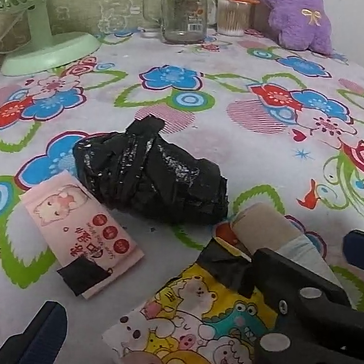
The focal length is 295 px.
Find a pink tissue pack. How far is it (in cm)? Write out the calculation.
Pixel: (82, 233)
Edge pixels: (51, 251), (106, 209)
Apparent span = sqrt((106 - 51)**2 + (251 - 209)**2) = 69 px
Physical span ~ 4.0 cm
Depth = focal length * physical span / apparent span = 295 * 4.0 / 69 = 17.1 cm
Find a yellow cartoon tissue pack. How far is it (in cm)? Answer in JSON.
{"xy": [190, 343], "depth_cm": 10.5}
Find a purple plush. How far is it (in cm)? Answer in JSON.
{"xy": [298, 8], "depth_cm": 38.3}
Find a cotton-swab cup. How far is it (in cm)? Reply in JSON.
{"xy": [233, 16], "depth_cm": 43.3}
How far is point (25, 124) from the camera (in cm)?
25.8
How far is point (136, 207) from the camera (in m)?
0.166
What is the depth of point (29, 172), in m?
0.208
